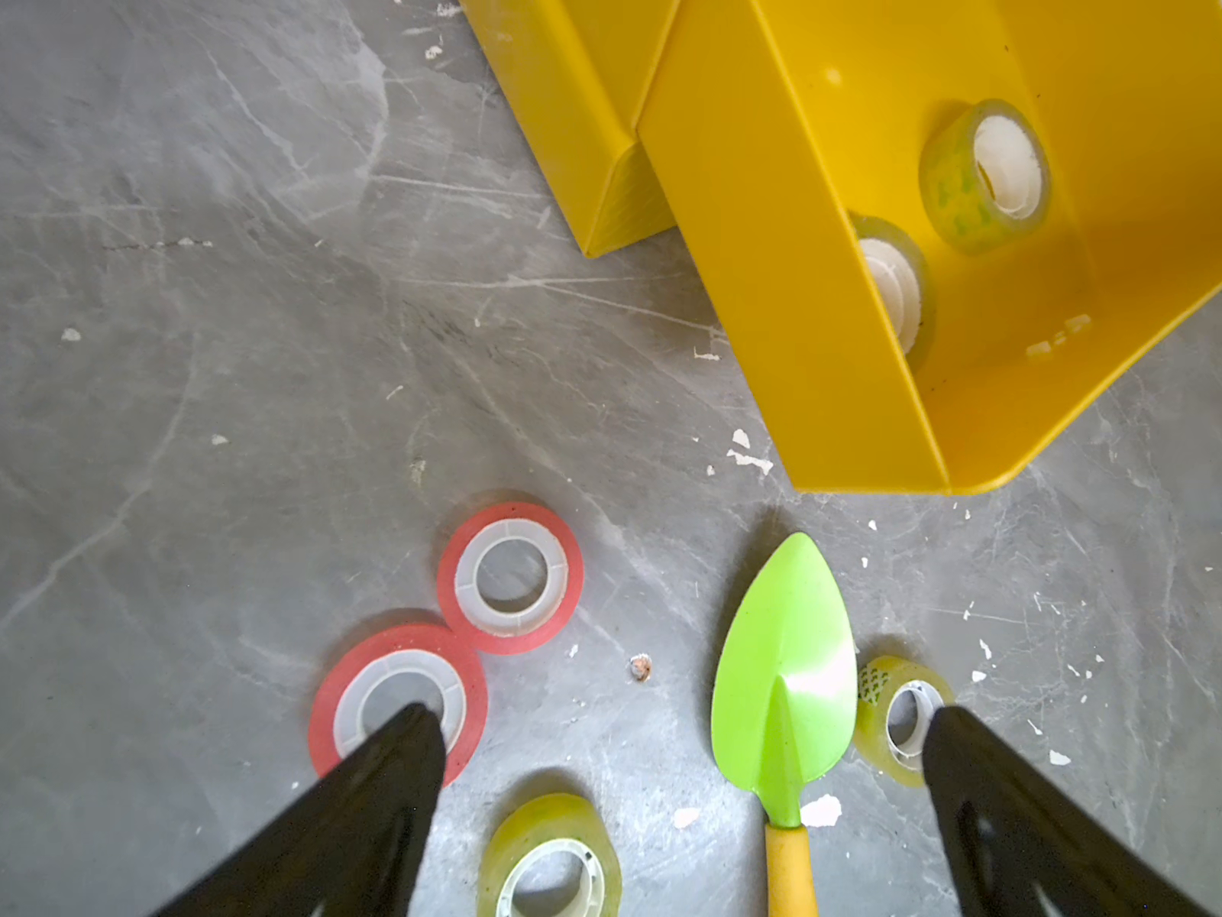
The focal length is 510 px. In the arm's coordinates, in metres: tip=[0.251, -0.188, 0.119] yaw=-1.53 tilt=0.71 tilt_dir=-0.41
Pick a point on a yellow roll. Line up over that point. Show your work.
Yellow roll: at (893, 676)
Going straight down, the gripper lands at: (573, 628)
Offset right in the picture ≈ 0.141 m
Offset up in the picture ≈ -0.025 m
Picture right, in the arm's axes = (cos(yaw), sin(yaw)) = (cos(-1.53), sin(-1.53)) = (0.041, -0.999)
Picture up, in the arm's axes = (-sin(yaw), cos(yaw)) = (0.999, 0.041)
Move = offset right × picture right + offset up × picture up = 0.141 × (0.041, -0.999) + (-0.025) × (0.999, 0.041) = (-0.019, -0.142) m
Target = tip + move = (0.251, -0.188) + (-0.019, -0.142) = (0.232, -0.330) m
Length of the move = √((-0.019)² + (-0.142)²) = 0.143 m
Lined up already (within 0.02 m)? 0.143 ≥ 0.02, so no
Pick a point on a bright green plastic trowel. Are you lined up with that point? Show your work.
Bright green plastic trowel: at (787, 666)
Going straight down, the gripper lands at: (573, 628)
Offset right in the picture ≈ 0.095 m
Offset up in the picture ≈ -0.020 m
Picture right, in the arm's axes = (cos(yaw), sin(yaw)) = (cos(-1.53), sin(-1.53)) = (0.041, -0.999)
Picture up, in the arm's axes = (-sin(yaw), cos(yaw)) = (0.999, 0.041)
Move = offset right × picture right + offset up × picture up = 0.095 × (0.041, -0.999) + (-0.020) × (0.999, 0.041) = (-0.016, -0.096) m
Target = tip + move = (0.251, -0.188) + (-0.016, -0.096) = (0.235, -0.284) m
Length of the move = √((-0.016)² + (-0.096)²) = 0.097 m
Lined up (within 0.02 m)? 0.097 ≥ 0.02, so no
